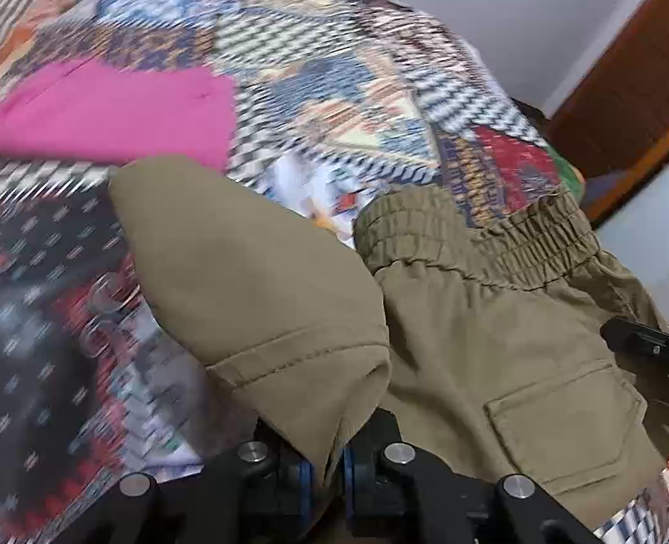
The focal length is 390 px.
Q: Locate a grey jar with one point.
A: Not in frame.
